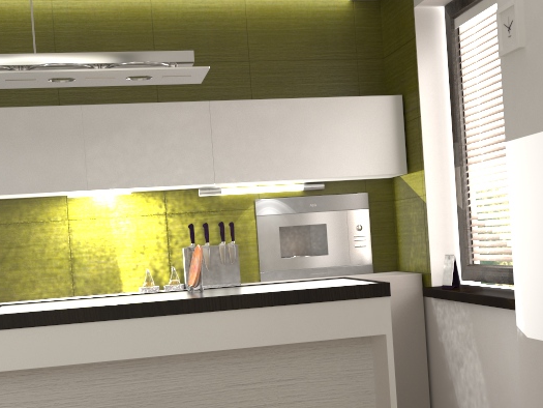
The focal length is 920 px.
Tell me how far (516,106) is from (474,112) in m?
1.17

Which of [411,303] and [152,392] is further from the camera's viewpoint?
[411,303]

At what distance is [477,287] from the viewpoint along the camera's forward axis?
4484 millimetres

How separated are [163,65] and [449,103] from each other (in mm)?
1849

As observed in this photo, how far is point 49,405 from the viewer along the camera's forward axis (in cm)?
340

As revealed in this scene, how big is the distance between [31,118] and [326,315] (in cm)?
208

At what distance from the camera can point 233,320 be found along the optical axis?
131 inches

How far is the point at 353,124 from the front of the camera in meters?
4.98

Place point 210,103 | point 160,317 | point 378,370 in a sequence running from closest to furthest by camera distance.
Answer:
point 160,317, point 378,370, point 210,103

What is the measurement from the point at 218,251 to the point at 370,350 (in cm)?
157

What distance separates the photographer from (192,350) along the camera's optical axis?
10.8 ft

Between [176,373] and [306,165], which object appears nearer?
[176,373]

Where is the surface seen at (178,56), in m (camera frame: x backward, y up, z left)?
(-3.62, 0.57, 0.36)

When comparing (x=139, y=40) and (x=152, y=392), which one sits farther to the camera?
(x=139, y=40)

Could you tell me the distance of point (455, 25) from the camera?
4.73 m

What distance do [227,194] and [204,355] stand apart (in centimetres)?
176

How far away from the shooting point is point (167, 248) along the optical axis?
5.10 metres

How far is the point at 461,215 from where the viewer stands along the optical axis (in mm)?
4729

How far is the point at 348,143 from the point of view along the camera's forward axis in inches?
196

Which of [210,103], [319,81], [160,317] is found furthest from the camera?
[319,81]

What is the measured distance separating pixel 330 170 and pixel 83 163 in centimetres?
128

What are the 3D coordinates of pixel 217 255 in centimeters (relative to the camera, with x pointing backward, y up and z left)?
(-500, -28, 29)

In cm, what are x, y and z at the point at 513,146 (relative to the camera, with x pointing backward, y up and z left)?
(-348, 22, -93)
